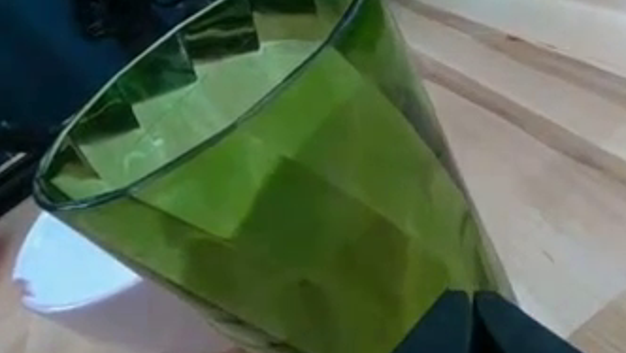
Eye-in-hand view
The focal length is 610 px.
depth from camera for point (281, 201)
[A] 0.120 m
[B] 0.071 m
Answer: A
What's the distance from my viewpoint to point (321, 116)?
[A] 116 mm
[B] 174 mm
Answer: A
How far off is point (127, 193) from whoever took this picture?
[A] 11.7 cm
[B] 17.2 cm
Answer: A
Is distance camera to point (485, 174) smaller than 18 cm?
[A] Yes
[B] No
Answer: B
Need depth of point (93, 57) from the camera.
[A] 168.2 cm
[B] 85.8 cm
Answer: A
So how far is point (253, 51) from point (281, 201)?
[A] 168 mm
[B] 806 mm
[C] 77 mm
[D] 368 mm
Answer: C
